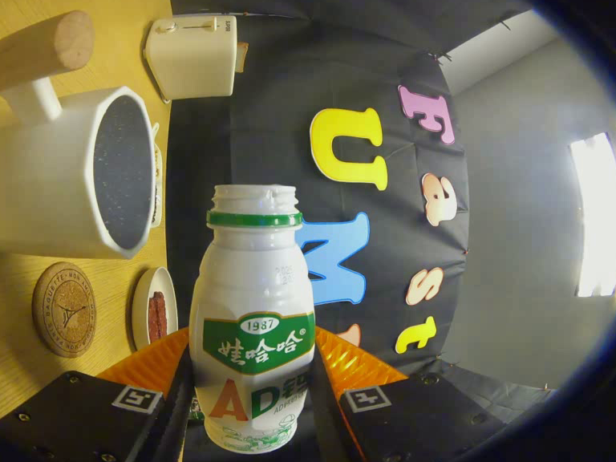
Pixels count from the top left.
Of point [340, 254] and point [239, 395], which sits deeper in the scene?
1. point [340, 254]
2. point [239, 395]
1
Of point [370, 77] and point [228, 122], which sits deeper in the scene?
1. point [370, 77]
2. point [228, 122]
1
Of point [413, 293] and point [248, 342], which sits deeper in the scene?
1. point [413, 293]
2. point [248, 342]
1
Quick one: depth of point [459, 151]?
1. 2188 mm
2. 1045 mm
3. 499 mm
2
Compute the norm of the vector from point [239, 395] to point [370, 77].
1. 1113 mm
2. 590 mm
1
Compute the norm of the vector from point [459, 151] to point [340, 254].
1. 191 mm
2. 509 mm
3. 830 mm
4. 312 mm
3
